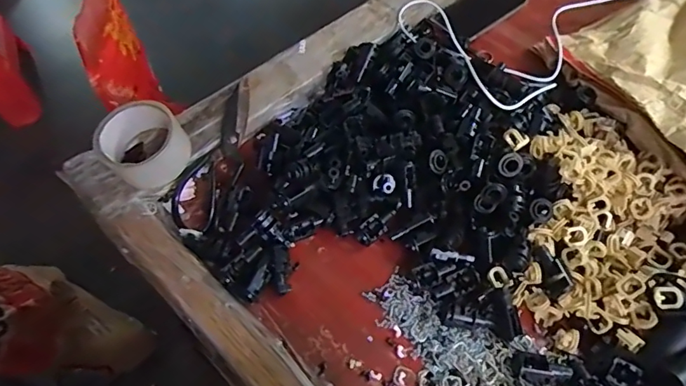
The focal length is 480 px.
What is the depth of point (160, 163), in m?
0.51
